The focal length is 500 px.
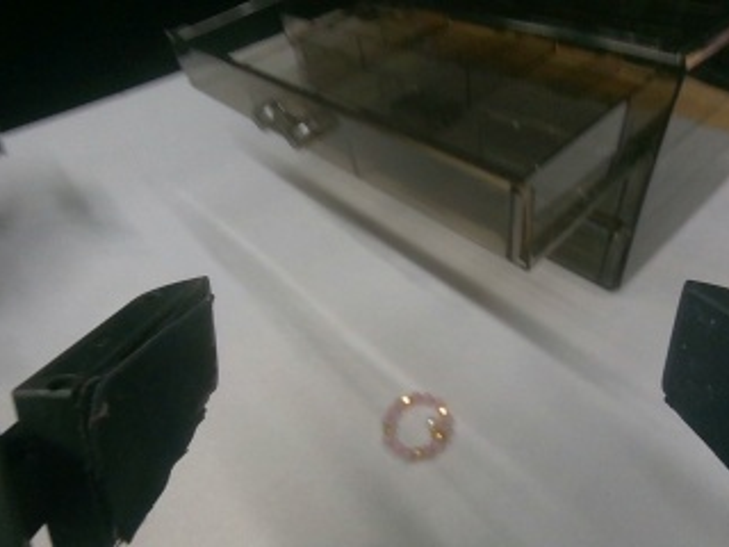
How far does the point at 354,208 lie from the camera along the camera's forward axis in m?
0.292

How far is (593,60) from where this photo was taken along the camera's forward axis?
0.578ft

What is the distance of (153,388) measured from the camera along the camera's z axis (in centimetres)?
7.1

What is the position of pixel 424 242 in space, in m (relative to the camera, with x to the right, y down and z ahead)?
(0.032, -0.016, 0.262)

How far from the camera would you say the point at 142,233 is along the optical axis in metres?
0.300

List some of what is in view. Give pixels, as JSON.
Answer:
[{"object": "little ring", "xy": [418, 425]}]

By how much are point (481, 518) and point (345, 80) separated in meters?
0.225

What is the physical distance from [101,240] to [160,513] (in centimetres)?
18.2

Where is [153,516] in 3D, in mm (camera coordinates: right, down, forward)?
(-74, 85, 177)

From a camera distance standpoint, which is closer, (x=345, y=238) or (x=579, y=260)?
(x=579, y=260)

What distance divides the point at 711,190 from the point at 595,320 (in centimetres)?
11.2

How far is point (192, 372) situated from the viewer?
3.17 inches

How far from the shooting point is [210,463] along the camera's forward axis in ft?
0.618

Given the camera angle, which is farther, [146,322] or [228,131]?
[228,131]

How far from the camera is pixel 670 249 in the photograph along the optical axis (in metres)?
0.233

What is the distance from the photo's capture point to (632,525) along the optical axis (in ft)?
0.498

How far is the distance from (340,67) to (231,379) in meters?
0.175
